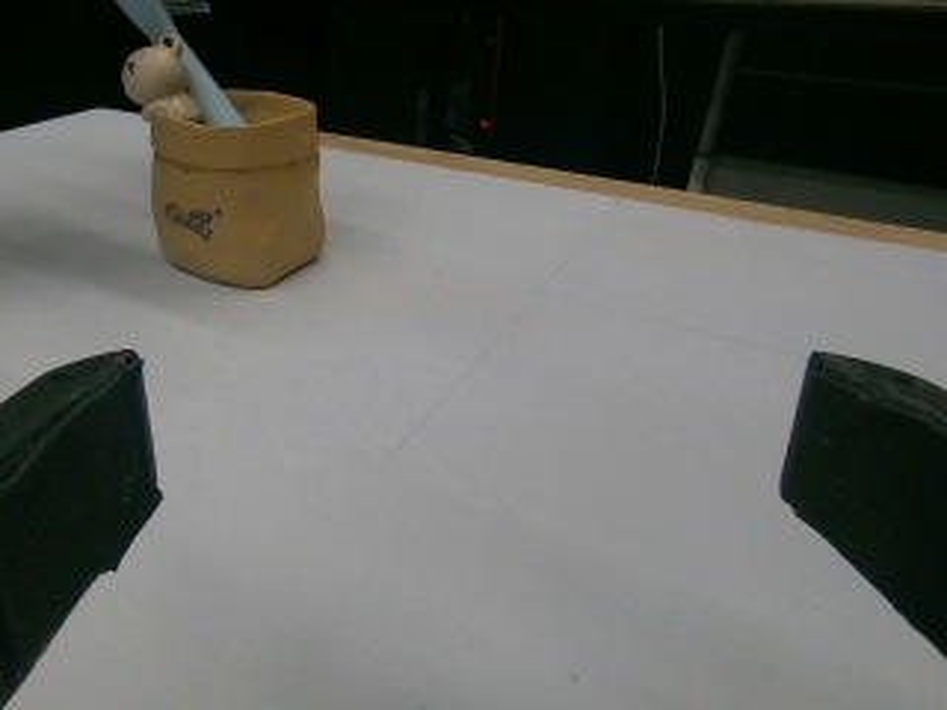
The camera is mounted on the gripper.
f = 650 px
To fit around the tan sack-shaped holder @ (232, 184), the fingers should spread 0.077 m.
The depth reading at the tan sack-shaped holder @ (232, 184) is 0.281 m.
